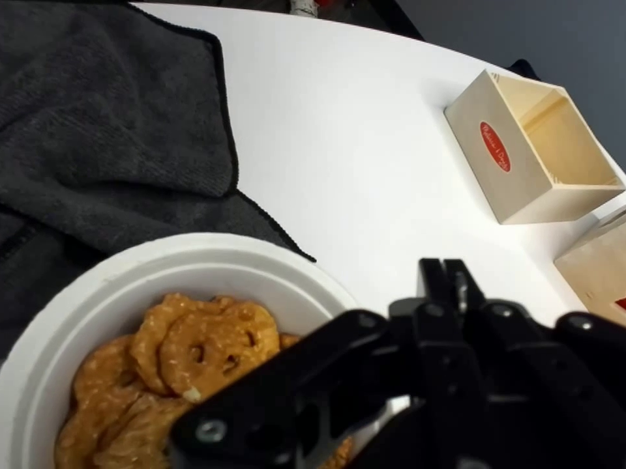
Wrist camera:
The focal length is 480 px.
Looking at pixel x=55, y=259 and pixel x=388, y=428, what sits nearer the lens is pixel x=388, y=428.
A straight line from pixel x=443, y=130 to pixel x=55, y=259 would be 35.1 cm long.
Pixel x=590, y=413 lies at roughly 7.8 cm from the camera.
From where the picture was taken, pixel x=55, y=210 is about 21.0 cm away.
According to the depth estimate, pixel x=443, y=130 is 45.1 cm from the camera.
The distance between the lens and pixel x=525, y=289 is 39.1 cm.
